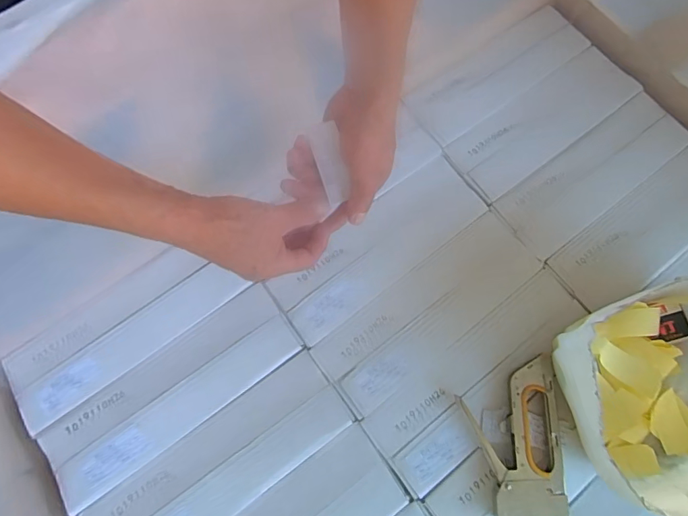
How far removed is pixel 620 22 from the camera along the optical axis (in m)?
0.61

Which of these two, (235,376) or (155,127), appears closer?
(155,127)

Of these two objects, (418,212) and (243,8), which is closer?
(243,8)

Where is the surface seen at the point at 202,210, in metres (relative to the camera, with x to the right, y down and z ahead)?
(-0.105, -0.038, 0.364)

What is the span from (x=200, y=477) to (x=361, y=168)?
0.42m

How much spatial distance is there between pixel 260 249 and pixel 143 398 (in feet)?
1.08

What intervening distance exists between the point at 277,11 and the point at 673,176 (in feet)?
1.86

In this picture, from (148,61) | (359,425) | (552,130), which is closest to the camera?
(148,61)

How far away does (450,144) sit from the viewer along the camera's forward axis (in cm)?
65.1

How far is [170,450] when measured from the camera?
0.59m

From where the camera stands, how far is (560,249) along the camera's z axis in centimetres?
58.1

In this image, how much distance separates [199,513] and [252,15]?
0.55 m

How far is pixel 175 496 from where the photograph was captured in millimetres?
577

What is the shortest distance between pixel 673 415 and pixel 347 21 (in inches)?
21.93

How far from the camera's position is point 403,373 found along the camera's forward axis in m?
0.57

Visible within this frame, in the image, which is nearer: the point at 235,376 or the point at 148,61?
the point at 148,61

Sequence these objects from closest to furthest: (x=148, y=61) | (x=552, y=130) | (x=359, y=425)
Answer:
(x=148, y=61) < (x=359, y=425) < (x=552, y=130)

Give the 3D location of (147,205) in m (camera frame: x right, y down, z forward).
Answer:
(-0.134, -0.038, 0.339)

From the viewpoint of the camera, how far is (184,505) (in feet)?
1.88

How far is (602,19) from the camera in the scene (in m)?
0.64

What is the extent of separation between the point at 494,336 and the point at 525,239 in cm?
14.3

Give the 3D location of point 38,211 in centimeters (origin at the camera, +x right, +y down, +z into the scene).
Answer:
(-19.0, -3.1, 31.9)

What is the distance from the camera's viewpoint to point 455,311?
583 mm
